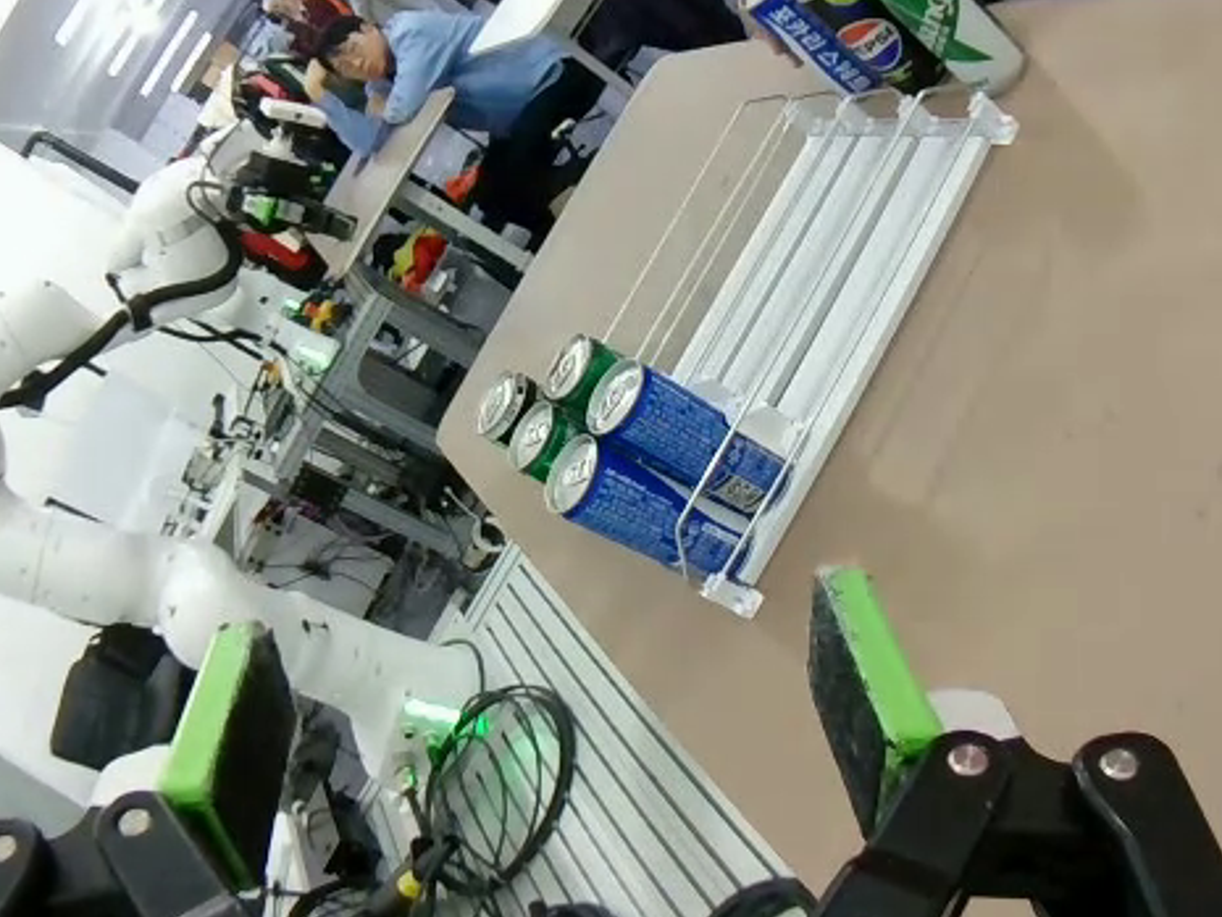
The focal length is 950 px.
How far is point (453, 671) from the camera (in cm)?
110.4
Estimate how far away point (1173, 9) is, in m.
0.524
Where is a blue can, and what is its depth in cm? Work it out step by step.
Pixel: (605, 492)
Endpoints: (625, 546), (664, 477)
Span in the image = sqrt((664 - 625)**2 + (546 - 477)**2) = 79 px
Physical span ~ 5.0 cm
Distance = focal length * physical span / span in the image = 950 * 5.0 / 79 = 60.1 cm
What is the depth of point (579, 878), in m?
0.805
